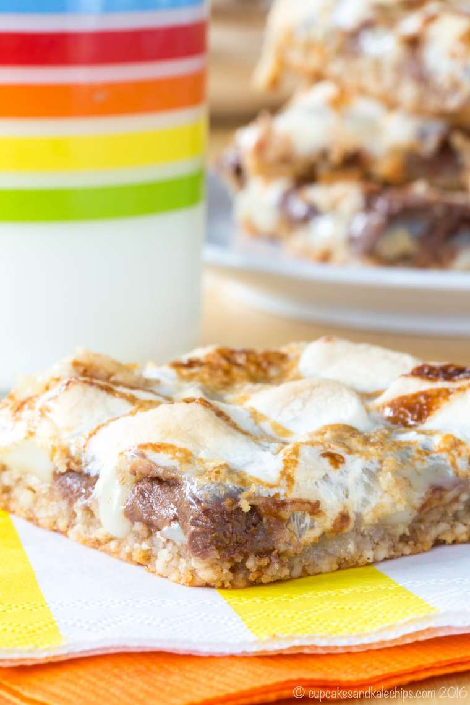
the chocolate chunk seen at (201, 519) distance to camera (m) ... 0.335
